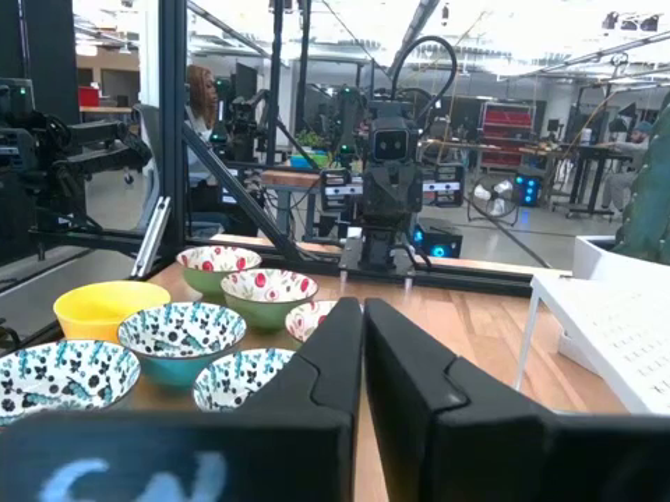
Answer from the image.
The surface at [427, 321] is how far from the camera? No need to be exact. Write numbers in words. Seventy centimetres
Quick one: depth of the surface at [394, 299]? No need to be exact. Write numbers in words. Seventy-seven centimetres
Compare the surface at [635, 304] with the surface at [370, 233]: which one is closer to the camera? The surface at [635, 304]
what is distance of the surface at [175, 384] to the camera
No need to be exact. Write numbers in words. Forty-three centimetres
